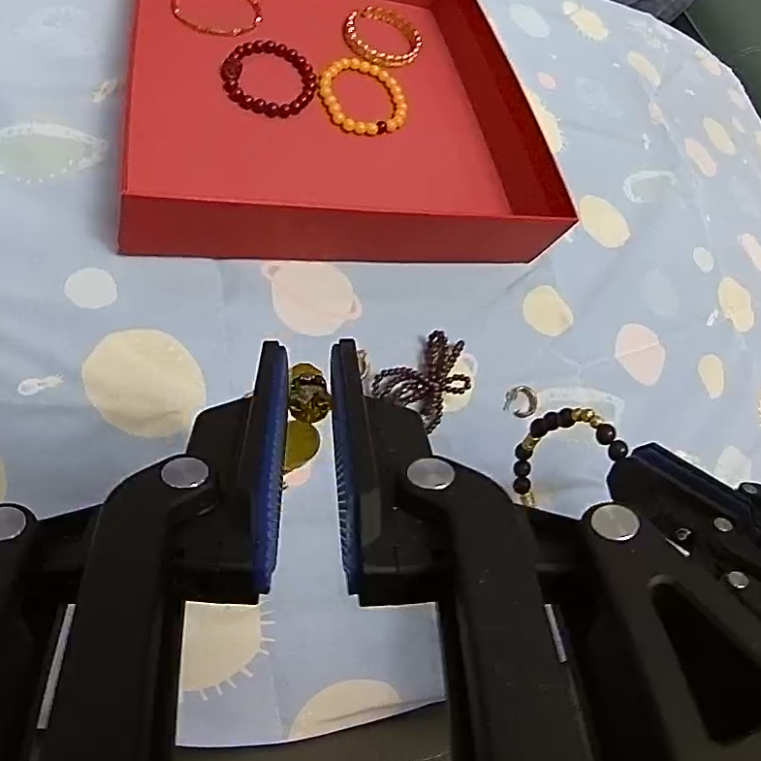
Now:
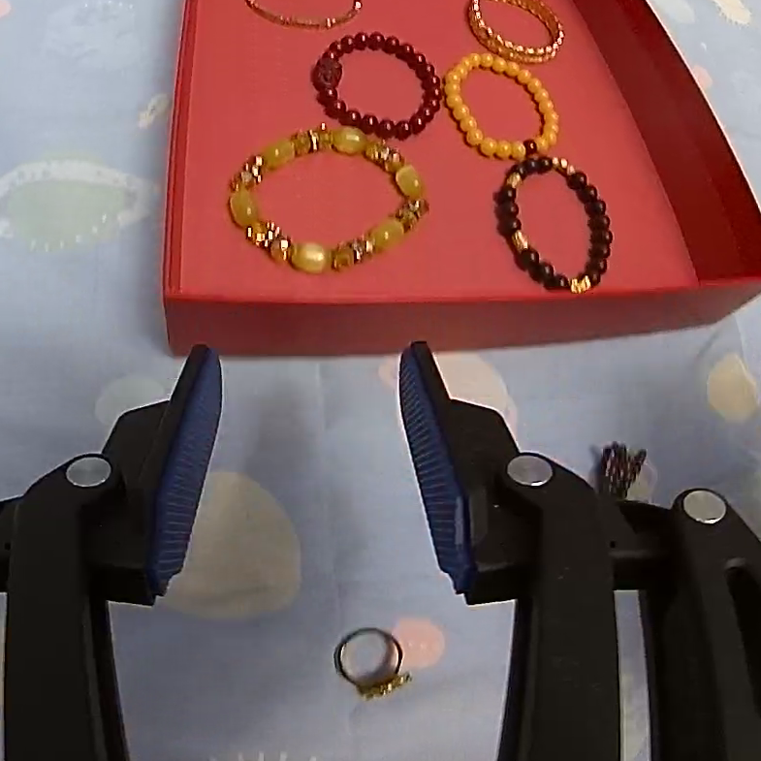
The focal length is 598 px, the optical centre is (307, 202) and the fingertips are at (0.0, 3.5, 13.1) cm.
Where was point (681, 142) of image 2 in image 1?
[507, 127]
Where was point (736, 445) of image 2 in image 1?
[550, 353]
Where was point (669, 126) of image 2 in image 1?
[499, 116]
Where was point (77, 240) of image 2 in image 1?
[51, 177]
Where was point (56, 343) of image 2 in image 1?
[39, 244]
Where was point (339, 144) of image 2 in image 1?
[238, 118]
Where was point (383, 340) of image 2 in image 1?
[268, 247]
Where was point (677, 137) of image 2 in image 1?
[504, 123]
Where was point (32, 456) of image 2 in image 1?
[26, 321]
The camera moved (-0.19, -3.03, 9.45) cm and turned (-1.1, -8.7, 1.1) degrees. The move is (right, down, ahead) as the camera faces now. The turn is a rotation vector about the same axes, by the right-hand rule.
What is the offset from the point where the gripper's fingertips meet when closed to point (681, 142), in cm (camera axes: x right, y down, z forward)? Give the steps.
Match in image 1: (507, 127)
Lens distortion: too large to triangulate
Estimated depth ~ 25.5 cm
Right of the camera ~ 18.7 cm
Down from the camera ~ -3.0 cm
Offset = (right, down, depth) - fingertips = (18.7, -3.0, 25.5) - (0.0, 3.5, 13.1) = (18.7, -6.5, 12.4) cm
Would the fingertips close on that exact spot? no
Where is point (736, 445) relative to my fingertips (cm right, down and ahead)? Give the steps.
Match in image 1: (550, 353)
Lens distortion: too large to triangulate
Estimated depth ~ 19.7 cm
Right of the camera ~ 18.9 cm
Down from the camera ~ 10.7 cm
Offset = (right, down, depth) - fingertips = (18.9, 10.7, 19.7) - (0.0, 3.5, 13.1) = (18.9, 7.2, 6.6) cm
Would the fingertips close on that exact spot? no
